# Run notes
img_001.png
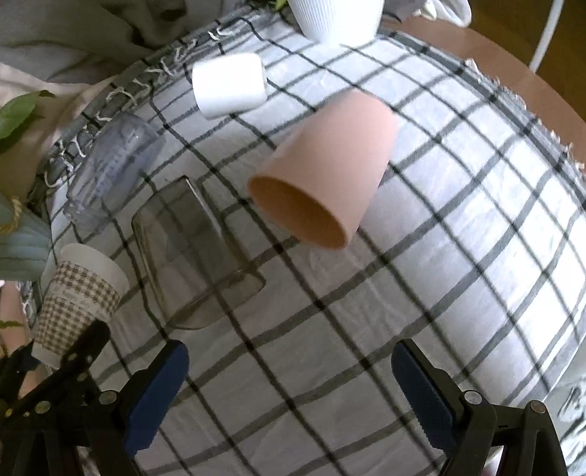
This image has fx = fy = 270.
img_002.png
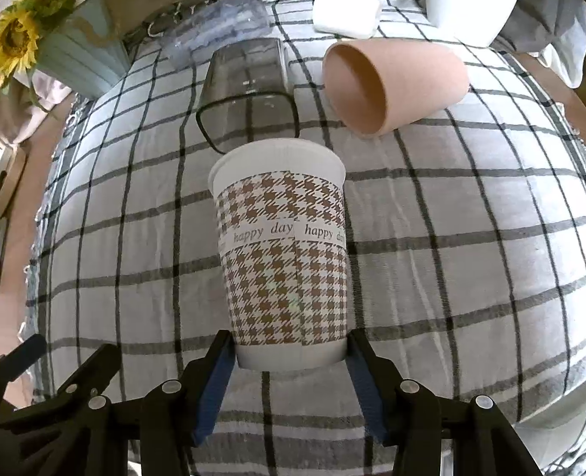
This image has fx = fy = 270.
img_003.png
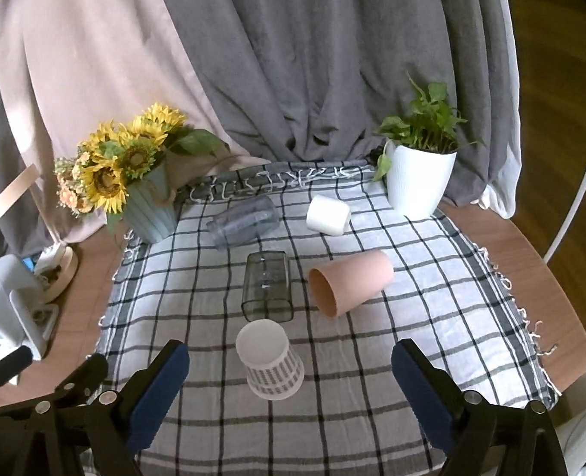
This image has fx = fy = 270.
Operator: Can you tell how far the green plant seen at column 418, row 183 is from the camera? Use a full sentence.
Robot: The distance between the camera and the green plant seen at column 418, row 183 comes out to 44.3 cm.
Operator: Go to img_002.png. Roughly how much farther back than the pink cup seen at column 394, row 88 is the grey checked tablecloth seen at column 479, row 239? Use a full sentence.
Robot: The camera's distance to the grey checked tablecloth seen at column 479, row 239 is greater than its distance to the pink cup seen at column 394, row 88 by 2.0 cm.
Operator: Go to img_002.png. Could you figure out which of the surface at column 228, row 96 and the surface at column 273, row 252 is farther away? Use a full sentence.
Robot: For the surface at column 228, row 96 versus the surface at column 273, row 252, the deeper object is the surface at column 228, row 96.
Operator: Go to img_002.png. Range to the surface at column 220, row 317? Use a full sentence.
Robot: The distance from the camera to the surface at column 220, row 317 is 15.8 cm.
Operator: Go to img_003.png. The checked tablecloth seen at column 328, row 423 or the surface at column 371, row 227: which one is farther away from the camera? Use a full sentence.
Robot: As for the checked tablecloth seen at column 328, row 423 and the surface at column 371, row 227, the farther away is the surface at column 371, row 227.
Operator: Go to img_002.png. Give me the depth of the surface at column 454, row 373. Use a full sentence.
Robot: From where the picture was taken, the surface at column 454, row 373 is about 12.6 cm away.
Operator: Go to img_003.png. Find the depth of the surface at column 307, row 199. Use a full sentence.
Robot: The z-distance from the camera to the surface at column 307, row 199 is 57.6 cm.
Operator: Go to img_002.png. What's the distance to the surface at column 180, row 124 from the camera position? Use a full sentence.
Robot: The scene depth at the surface at column 180, row 124 is 22.2 cm.
